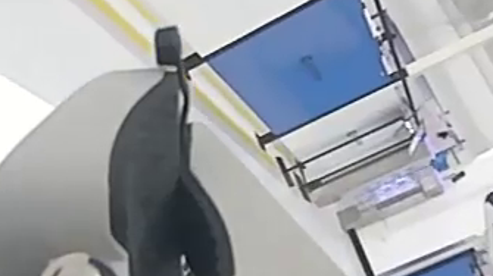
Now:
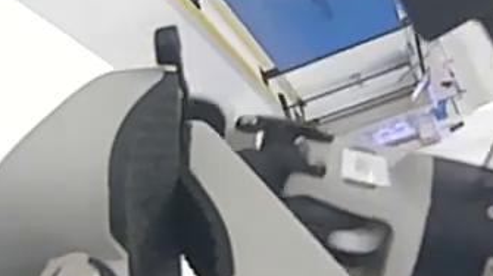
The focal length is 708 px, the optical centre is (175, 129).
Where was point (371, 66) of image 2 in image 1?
[366, 123]
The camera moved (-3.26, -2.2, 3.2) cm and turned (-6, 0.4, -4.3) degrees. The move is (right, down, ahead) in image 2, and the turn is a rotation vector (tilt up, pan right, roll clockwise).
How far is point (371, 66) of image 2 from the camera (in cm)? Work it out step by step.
In image 1: (366, 123)
Lens distortion: small
Corrected for the turn = (366, 123) rotated by (6, -0.4, 4.3) degrees = (364, 63)
Disparity in x = 364 − 371 = -7 px, too small to triangulate
Depth ≈ 479.9 cm
